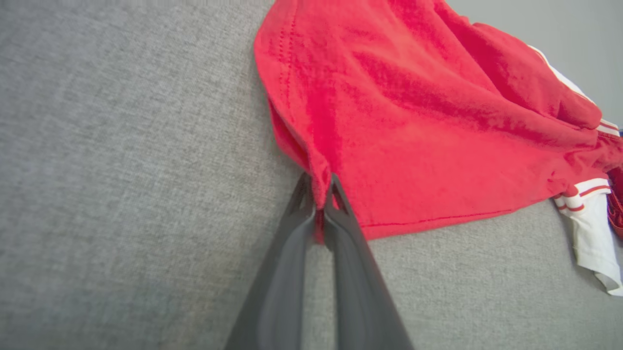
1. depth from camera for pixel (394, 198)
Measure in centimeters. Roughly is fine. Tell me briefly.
The range from the camera to pixel (394, 198) is 12 centimeters.
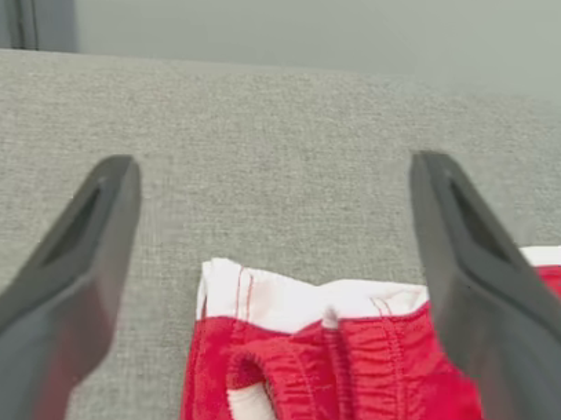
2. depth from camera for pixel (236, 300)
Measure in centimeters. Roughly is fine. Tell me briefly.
The range from the camera to pixel (236, 300) is 26 centimeters.
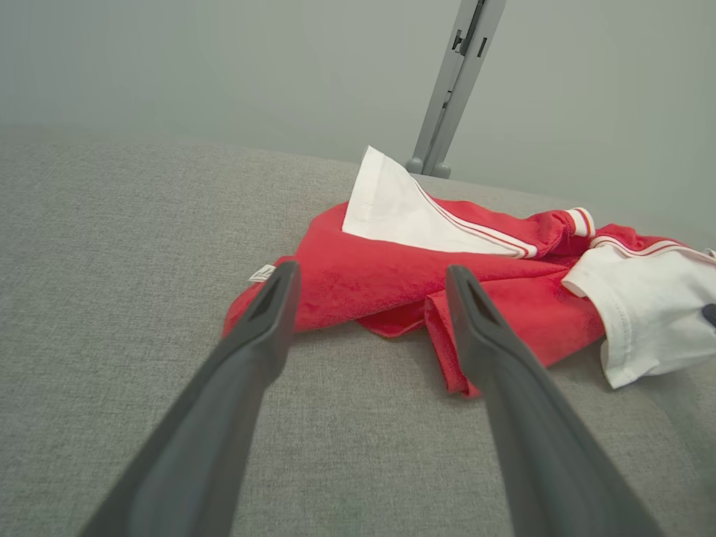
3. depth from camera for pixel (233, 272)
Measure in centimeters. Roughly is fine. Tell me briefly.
The range from the camera to pixel (233, 272) is 24 centimeters.
